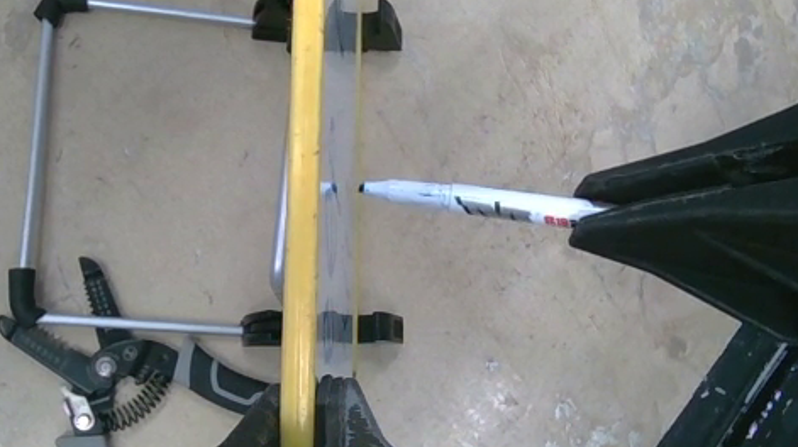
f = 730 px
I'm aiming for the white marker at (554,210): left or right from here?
right
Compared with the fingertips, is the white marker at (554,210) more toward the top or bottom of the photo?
top
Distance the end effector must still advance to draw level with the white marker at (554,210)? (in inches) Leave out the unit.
3.6
